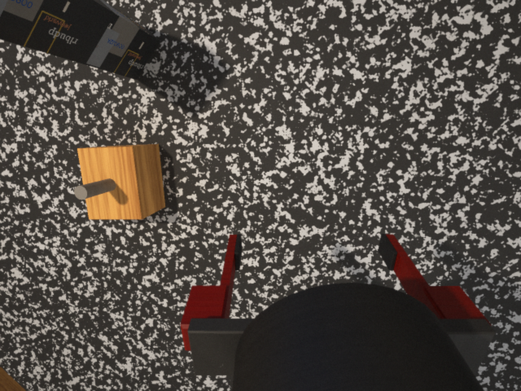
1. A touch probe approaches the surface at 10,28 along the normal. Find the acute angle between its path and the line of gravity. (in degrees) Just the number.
90
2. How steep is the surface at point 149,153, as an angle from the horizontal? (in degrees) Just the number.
90
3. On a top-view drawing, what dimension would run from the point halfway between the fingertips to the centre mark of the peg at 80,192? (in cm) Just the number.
16.4
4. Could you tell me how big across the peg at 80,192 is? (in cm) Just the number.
1.0
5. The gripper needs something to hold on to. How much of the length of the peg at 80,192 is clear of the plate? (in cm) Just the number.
3.4
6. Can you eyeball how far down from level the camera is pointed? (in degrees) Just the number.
75
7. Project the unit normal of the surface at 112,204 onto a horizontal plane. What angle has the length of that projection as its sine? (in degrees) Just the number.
0
